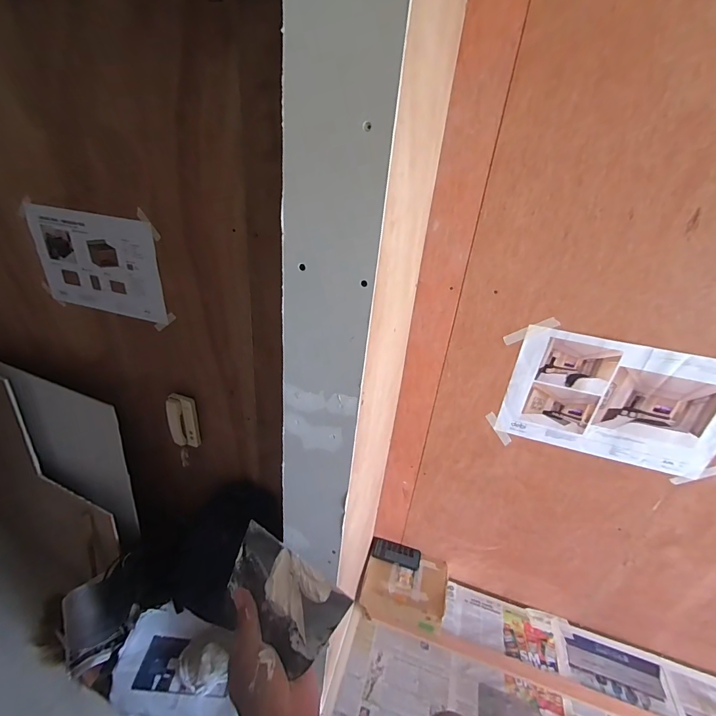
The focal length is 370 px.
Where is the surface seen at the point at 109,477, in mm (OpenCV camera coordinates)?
(-1000, 479, 1479)

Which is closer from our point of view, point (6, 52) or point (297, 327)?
point (297, 327)

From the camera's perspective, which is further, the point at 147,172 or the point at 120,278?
the point at 120,278

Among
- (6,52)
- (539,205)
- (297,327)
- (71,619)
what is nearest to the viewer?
(297,327)

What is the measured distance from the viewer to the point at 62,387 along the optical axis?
1.461 metres

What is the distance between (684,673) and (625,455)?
775 millimetres

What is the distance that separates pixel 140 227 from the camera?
1.060m

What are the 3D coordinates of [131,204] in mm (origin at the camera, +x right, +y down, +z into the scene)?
(-636, -431, 1033)

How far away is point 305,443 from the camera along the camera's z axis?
0.538m

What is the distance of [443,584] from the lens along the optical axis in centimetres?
120.1

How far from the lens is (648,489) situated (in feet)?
3.122

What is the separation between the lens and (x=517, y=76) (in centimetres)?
67.8

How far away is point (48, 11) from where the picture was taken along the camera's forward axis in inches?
34.04

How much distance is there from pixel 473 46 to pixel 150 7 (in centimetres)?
69.5

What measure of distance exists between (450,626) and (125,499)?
1.322m

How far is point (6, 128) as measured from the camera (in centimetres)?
101.8

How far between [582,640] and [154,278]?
69.24 inches

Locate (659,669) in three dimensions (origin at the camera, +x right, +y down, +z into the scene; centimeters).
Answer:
(91.5, 94.2, 111.4)

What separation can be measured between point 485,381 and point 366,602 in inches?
32.72

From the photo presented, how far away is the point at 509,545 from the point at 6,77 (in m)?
1.948

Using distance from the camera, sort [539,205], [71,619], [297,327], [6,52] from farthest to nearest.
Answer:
[71,619] > [6,52] > [539,205] > [297,327]

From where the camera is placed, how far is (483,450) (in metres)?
1.047

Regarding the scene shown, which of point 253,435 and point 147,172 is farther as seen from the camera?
point 253,435
